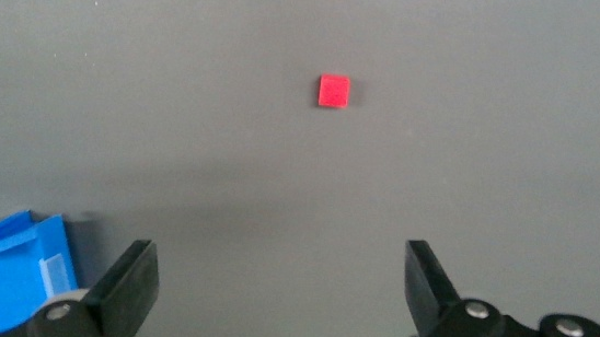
### Along the line the hand is pointing, how far ahead of the fingertips does the red block lie?
401 millimetres.

### So is the red block left of the fingers, or right of them?
Right.

### Homework: given the wrist camera view, must the robot's hand move up or down to point directly at the red block?
Up.

